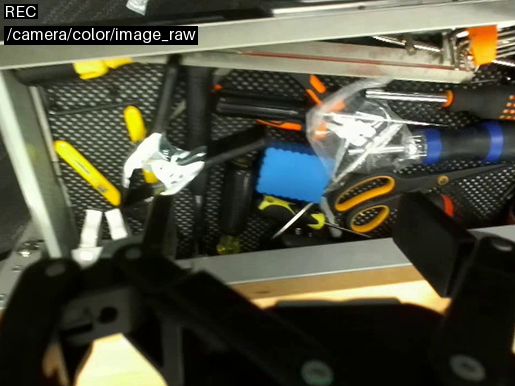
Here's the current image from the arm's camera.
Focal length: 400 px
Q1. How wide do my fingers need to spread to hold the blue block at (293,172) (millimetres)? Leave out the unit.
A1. 72

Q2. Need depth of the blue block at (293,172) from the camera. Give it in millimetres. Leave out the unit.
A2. 390

